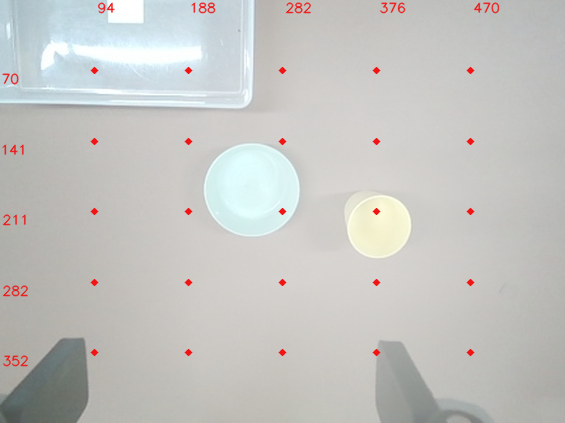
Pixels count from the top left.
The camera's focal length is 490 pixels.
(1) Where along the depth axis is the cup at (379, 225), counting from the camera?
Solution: The cup at (379, 225) sits about 0.645 meters away.
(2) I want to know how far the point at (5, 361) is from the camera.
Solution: Looks like 0.704 meters.
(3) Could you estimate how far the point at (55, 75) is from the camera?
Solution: About 0.613 meters from the camera.
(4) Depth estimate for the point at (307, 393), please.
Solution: I'd say 0.735 meters.
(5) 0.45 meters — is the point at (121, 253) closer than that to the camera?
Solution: No.
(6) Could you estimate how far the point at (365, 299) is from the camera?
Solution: I'd estimate 0.703 meters.
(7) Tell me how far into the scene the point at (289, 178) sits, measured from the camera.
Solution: About 0.631 meters from the camera.
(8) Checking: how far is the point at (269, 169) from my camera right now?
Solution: Close to 0.651 meters.
